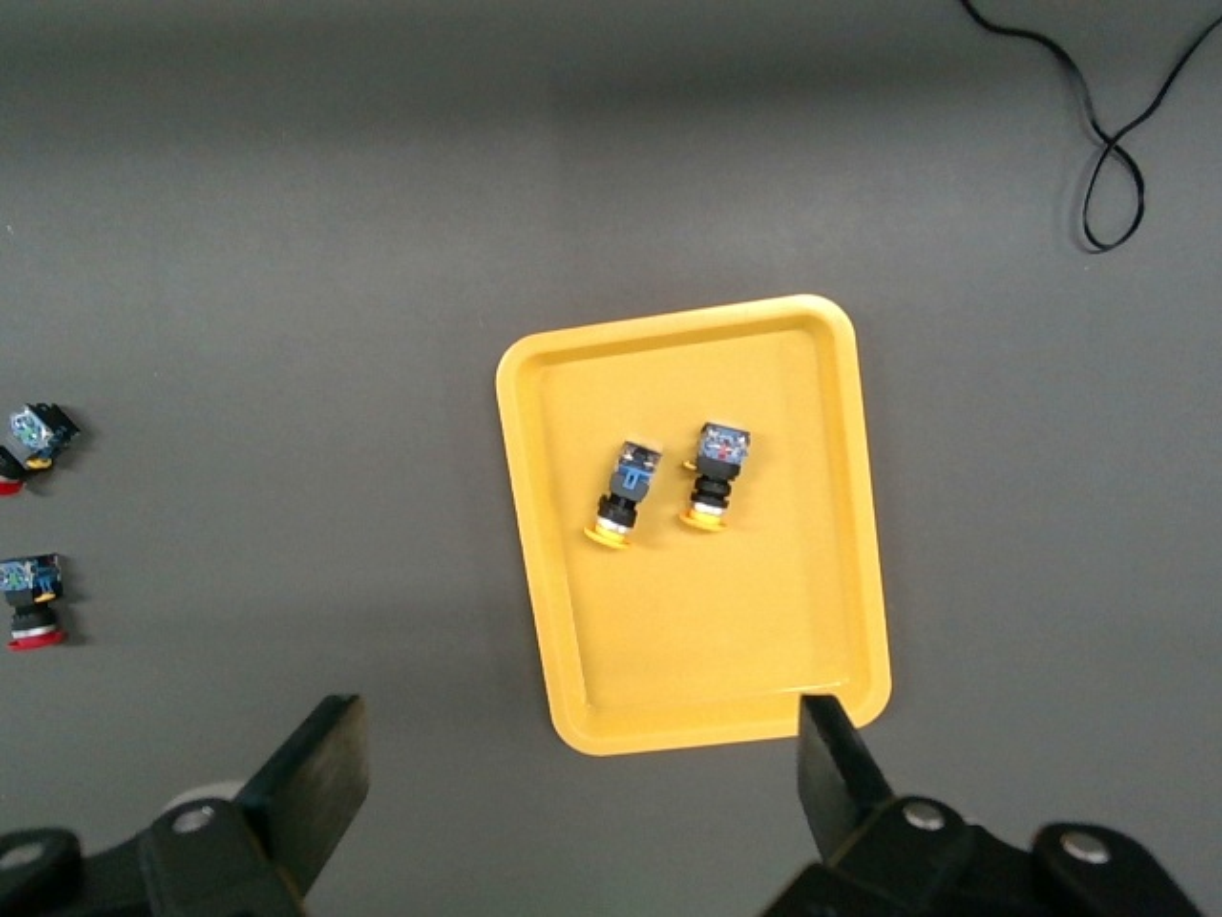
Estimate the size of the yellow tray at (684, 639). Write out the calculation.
Physical size ~ 33.3 cm
Opposite edges: (669, 316), (729, 739)
Size in pixels = sqrt((729 - 669)**2 + (739 - 316)**2) = 427 px
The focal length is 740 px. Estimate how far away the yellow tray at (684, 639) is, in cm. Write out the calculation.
Distance from the camera = focal length * physical size / size in pixels = 740 * 33.3 / 427 = 57.7 cm
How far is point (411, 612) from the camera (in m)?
0.615
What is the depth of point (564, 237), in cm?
56.6
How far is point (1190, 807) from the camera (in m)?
0.585
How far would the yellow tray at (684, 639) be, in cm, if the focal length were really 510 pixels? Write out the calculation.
Distance from the camera = focal length * physical size / size in pixels = 510 * 33.3 / 427 = 39.8 cm
